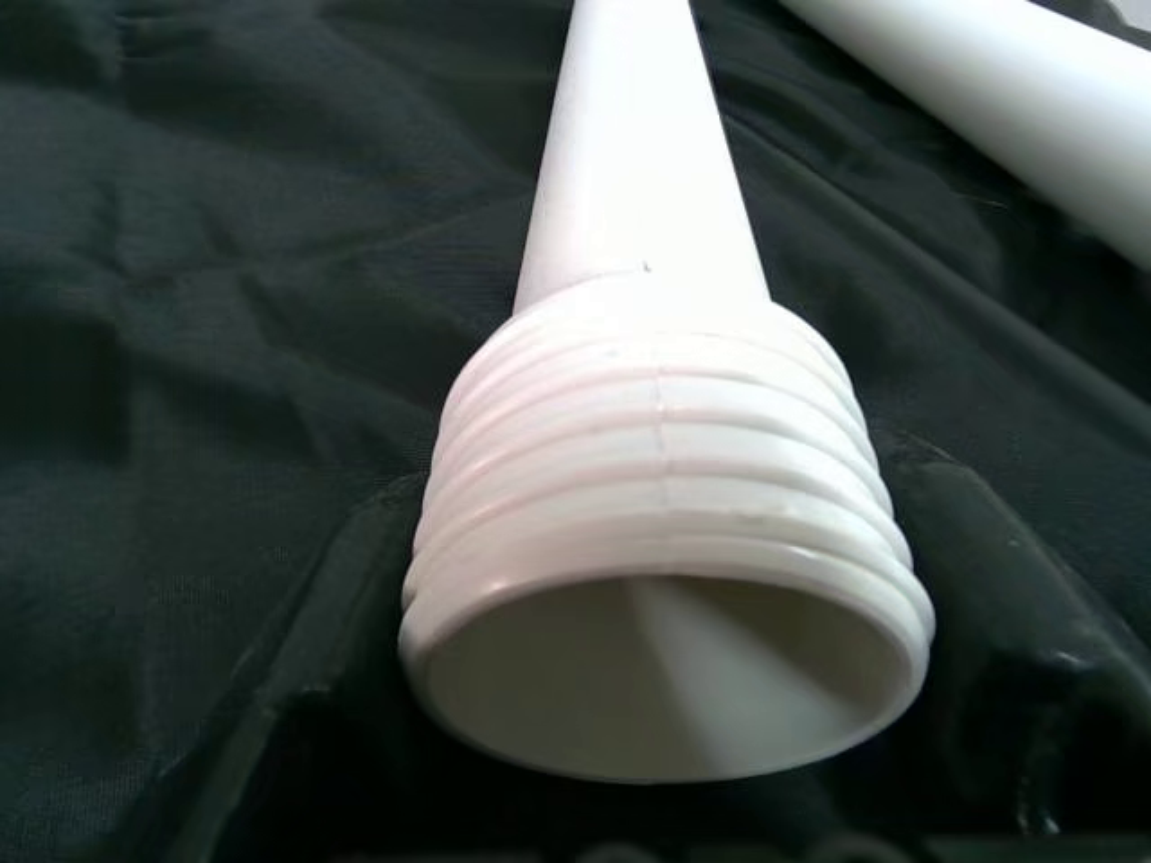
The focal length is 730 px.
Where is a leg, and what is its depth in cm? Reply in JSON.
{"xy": [655, 362], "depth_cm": 6.3}
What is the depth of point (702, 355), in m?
0.063
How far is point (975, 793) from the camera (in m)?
0.061
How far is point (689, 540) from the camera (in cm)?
5.3
